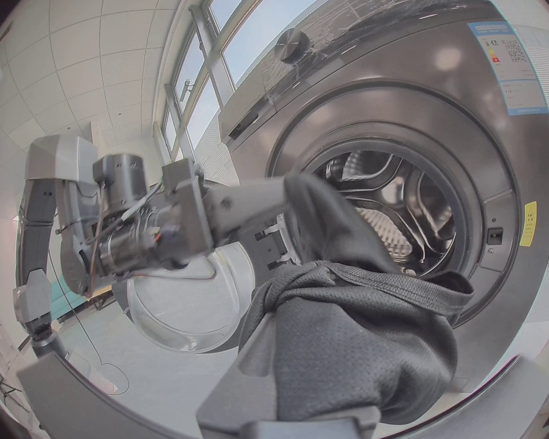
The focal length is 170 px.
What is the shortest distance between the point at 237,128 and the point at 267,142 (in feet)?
0.318

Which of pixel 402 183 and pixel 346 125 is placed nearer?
pixel 346 125

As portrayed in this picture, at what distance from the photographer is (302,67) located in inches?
7.55

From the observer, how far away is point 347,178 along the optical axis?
0.513 meters

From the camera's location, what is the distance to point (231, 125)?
1.180 feet

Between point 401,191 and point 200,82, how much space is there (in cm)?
217.7

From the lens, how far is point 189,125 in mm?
2194

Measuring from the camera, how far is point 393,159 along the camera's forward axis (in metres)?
0.383

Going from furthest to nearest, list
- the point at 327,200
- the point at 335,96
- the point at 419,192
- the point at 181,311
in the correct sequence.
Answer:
the point at 419,192, the point at 181,311, the point at 335,96, the point at 327,200

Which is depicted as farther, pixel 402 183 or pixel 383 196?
pixel 383 196

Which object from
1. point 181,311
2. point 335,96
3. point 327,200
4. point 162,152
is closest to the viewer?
point 327,200

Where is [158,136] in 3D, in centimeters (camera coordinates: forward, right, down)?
(309.7, -256.9, -183.4)

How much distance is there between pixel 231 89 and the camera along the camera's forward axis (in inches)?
47.46

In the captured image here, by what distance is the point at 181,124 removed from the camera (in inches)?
88.69

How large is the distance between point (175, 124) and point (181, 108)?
30.5 centimetres

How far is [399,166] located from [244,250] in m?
0.454

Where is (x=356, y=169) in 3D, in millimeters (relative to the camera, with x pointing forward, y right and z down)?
(477, 252, -155)

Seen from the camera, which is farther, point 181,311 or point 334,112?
point 181,311

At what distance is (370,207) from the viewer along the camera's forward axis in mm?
490

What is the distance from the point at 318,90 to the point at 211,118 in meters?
1.950

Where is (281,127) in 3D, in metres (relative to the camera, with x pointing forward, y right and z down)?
(0.276, 0.011, -0.162)

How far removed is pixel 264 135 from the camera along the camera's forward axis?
0.312 metres

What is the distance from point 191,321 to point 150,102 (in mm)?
3732
